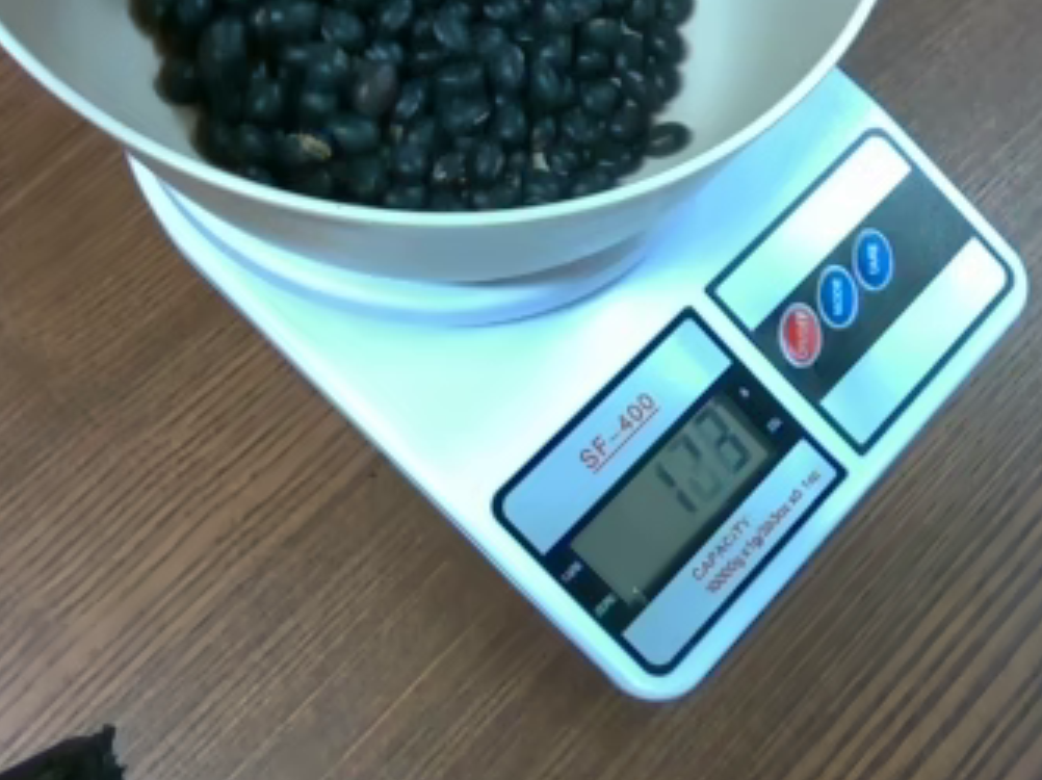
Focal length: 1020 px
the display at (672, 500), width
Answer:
2.0 cm
